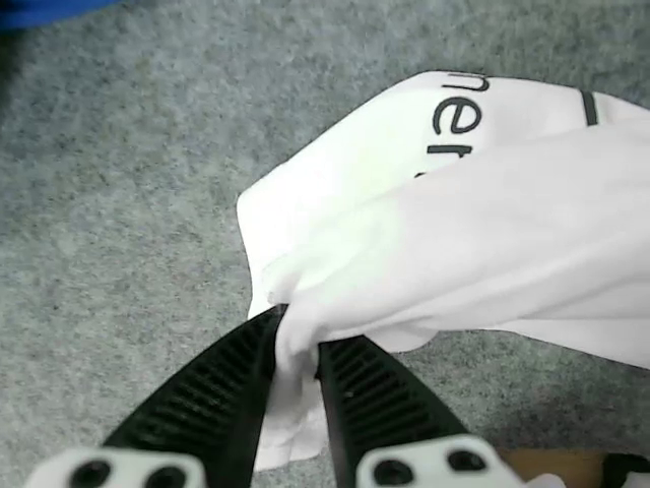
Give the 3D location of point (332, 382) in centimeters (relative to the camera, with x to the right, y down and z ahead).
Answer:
(0.4, 3.1, 10.1)

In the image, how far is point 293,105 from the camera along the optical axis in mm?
152

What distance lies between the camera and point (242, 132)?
6.18 inches

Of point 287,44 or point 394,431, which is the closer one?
point 394,431

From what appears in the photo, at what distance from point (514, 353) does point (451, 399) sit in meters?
0.03

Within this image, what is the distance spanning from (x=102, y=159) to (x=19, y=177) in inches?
1.43

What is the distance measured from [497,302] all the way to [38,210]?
168 mm

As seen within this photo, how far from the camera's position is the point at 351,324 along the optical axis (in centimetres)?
12.7

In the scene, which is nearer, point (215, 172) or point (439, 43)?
point (439, 43)

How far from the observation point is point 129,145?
0.545 feet

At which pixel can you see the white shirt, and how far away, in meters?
(488, 233), 0.126 meters

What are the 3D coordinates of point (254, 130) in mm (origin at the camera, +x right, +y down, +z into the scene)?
(-20, -37, 156)

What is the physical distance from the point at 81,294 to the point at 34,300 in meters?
0.02

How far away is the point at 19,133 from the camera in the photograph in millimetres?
173

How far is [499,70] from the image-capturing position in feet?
0.46

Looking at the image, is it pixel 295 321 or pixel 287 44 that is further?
pixel 287 44

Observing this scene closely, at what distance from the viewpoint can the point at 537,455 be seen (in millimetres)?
163

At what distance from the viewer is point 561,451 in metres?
0.16
